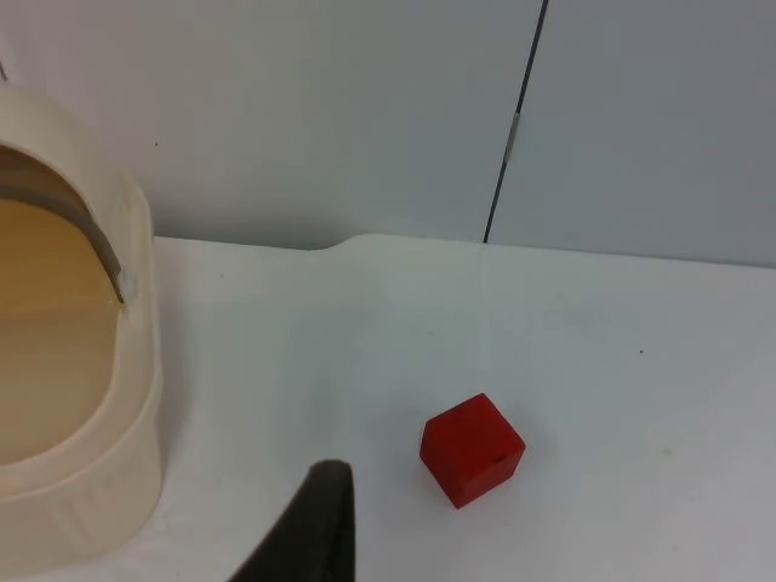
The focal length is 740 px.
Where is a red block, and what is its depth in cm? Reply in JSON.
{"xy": [473, 450], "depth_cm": 49.9}
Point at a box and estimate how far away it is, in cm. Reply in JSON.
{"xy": [73, 401], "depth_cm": 55.2}
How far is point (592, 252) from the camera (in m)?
0.708
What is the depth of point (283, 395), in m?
0.578
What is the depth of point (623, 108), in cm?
57.4
